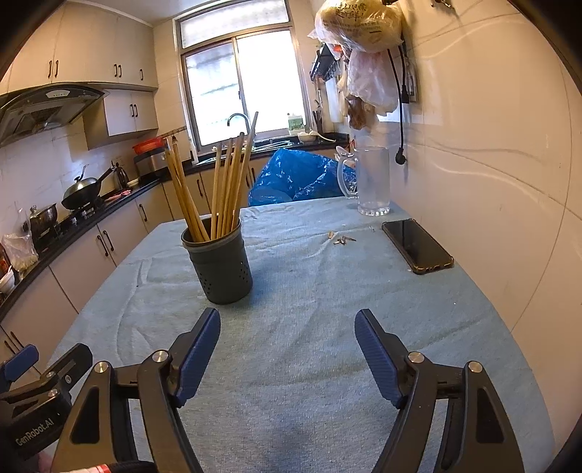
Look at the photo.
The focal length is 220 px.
| the dark grey perforated holder at x=222, y=270 vs the black phone at x=418, y=247 closest | the dark grey perforated holder |
| the black phone at x=418, y=247 to the spot at x=447, y=300 straight line | 0.119 m |
| depth of the blue plastic bag at x=295, y=177 | 0.845 m |
| front-most of the spot at x=438, y=230, the spot at x=353, y=393 | the spot at x=353, y=393 |
